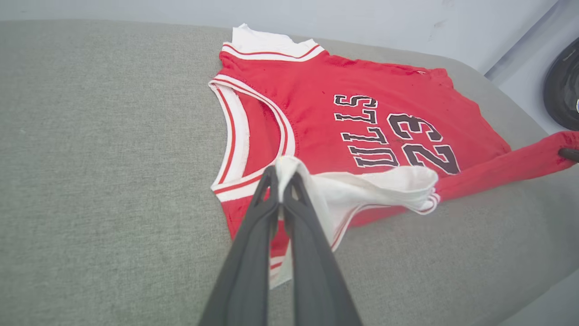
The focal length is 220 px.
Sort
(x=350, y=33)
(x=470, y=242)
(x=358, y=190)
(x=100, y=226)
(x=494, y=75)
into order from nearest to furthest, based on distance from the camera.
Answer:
1. (x=358, y=190)
2. (x=100, y=226)
3. (x=470, y=242)
4. (x=350, y=33)
5. (x=494, y=75)

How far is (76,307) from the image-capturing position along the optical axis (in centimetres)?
13.5

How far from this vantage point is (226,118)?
0.247 metres

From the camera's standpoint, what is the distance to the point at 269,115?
0.866ft

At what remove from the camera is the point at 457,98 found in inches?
16.06

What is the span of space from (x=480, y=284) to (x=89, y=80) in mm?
491

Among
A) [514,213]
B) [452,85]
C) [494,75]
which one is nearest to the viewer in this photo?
[514,213]

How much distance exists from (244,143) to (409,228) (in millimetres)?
197

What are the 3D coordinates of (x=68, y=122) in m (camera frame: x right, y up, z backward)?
(-0.215, 0.032, -0.204)

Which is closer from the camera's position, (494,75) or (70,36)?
(70,36)

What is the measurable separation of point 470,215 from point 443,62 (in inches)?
16.77

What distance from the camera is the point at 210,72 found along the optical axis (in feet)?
0.962

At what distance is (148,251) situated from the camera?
16.2 centimetres

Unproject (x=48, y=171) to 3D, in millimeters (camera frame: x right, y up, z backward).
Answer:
(-203, -13, -174)

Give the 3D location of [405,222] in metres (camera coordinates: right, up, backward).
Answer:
(0.123, -0.072, -0.234)

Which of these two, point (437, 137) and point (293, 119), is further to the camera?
point (437, 137)

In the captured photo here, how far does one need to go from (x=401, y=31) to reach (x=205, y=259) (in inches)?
33.29

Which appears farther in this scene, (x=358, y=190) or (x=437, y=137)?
(x=437, y=137)

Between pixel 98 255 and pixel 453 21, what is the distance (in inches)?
41.15

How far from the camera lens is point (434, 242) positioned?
0.233 meters

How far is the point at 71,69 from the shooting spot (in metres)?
0.247

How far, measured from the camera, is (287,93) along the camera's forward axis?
0.294 meters

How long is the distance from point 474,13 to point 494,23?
0.134 m
